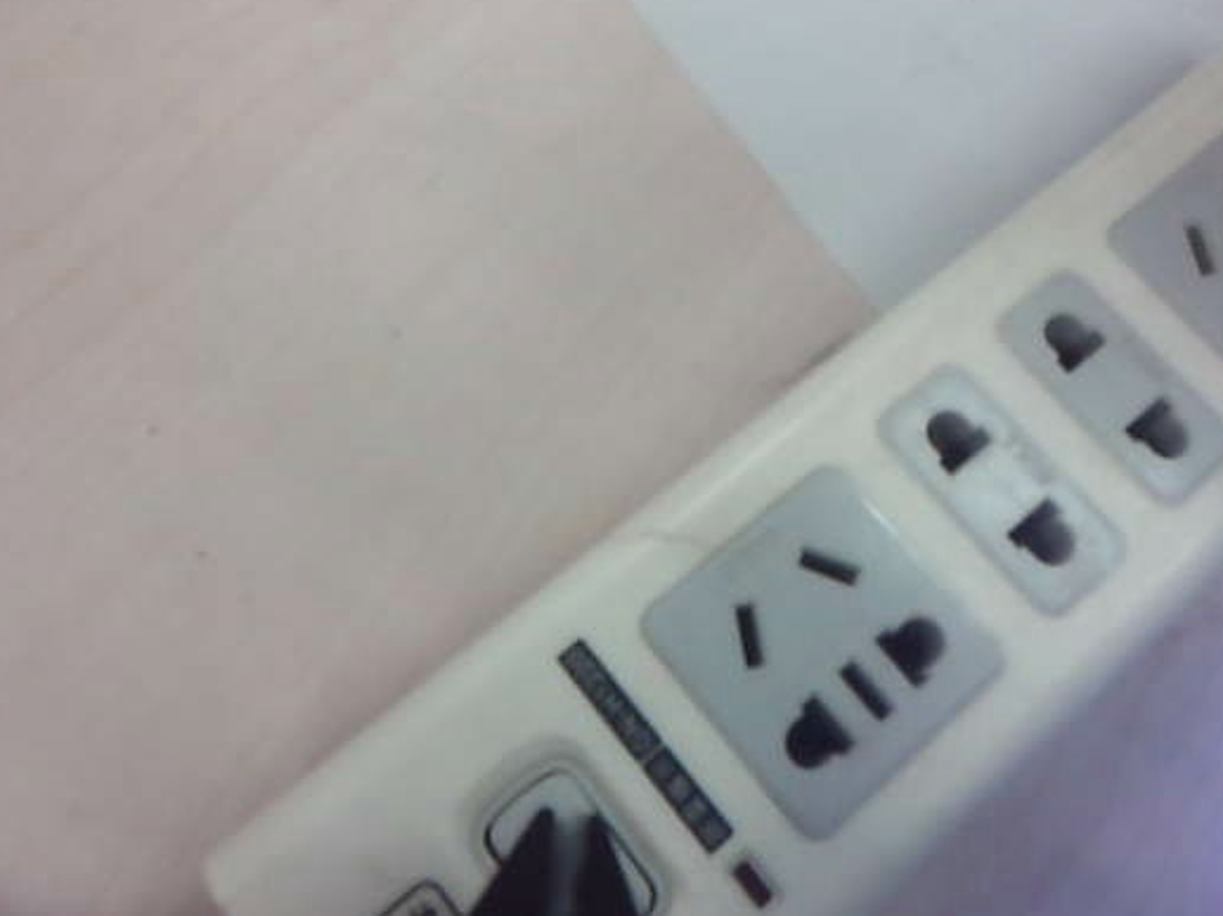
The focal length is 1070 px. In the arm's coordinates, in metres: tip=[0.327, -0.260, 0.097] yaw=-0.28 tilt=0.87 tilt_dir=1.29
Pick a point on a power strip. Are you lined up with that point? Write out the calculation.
Power strip: at (803, 661)
Spot straight below the gripper: (607, 827)
Gap right in the picture ≈ 0.026 m
Gap up in the picture ≈ 0.020 m
Picture right, in the arm's axes = (cos(yaw), sin(yaw)) = (cos(-0.28), sin(-0.28)) = (0.961, -0.276)
Picture up, in the arm's axes = (-sin(yaw), cos(yaw)) = (0.276, 0.961)
Move = gap right × picture right + gap up × picture up = 0.026 × (0.961, -0.276) + 0.020 × (0.276, 0.961) = (0.031, 0.012) m
Goal = tip + move = (0.327, -0.260) + (0.031, 0.012) = (0.358, -0.248) m
Distance to move = √(0.031² + 0.012²) = 0.033 m
Lined up (within 0.02 m)? 0.033 ≥ 0.02, so no
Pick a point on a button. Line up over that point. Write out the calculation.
Button: at (554, 791)
Spot straight below the gripper: (607, 827)
Gap right in the picture ≈ -0.004 m
Gap up in the picture ≈ 0.004 m
Picture right, in the arm's axes = (cos(yaw), sin(yaw)) = (cos(-0.28), sin(-0.28)) = (0.961, -0.276)
Picture up, in the arm's axes = (-sin(yaw), cos(yaw)) = (0.276, 0.961)
Move = gap right × picture right + gap up × picture up = -0.004 × (0.961, -0.276) + 0.004 × (0.276, 0.961) = (-0.003, 0.005) m
Goal = tip + move = (0.327, -0.260) + (-0.003, 0.005) = (0.324, -0.255) m
Distance to move = √((-0.003)² + 0.005²) = 0.006 m
Already lined up (within 0.02 m)? 0.006 < 0.02, so yes
